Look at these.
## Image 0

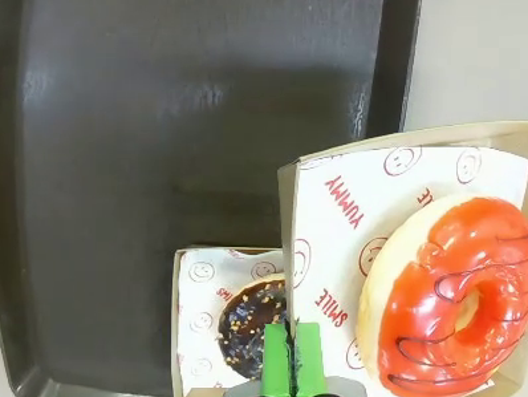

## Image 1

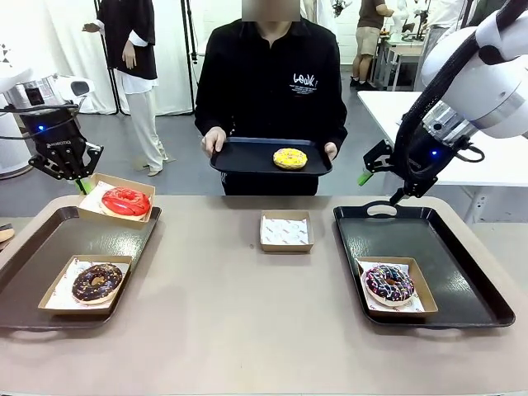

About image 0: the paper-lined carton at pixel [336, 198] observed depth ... 6.1 inches
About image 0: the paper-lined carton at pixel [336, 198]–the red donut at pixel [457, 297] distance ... 2.2 inches
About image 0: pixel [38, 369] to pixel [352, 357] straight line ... 12.4 inches
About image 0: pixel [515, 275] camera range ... 6.5 inches
